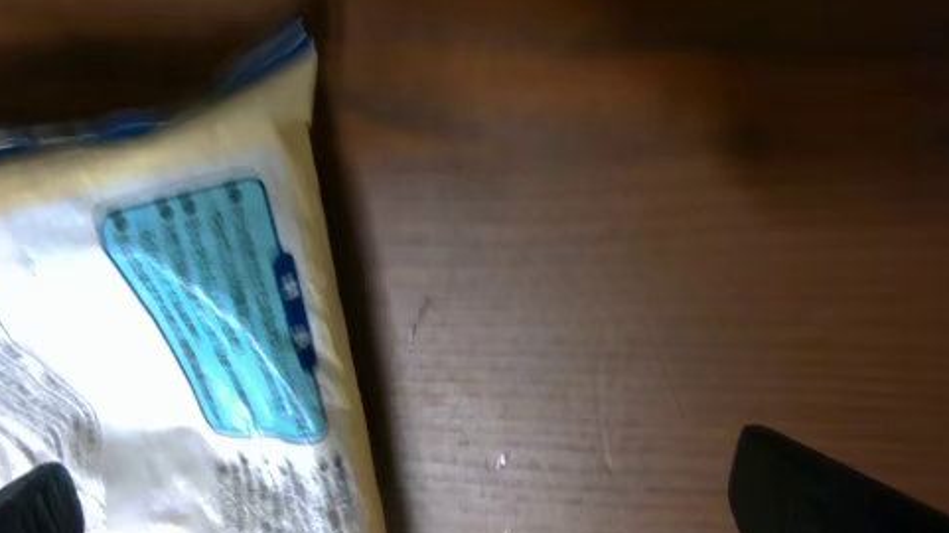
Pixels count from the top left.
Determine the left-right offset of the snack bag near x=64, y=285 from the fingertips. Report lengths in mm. Estimate: 72 mm to the left.
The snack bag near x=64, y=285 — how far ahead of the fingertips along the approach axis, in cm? It's 5.7 cm.
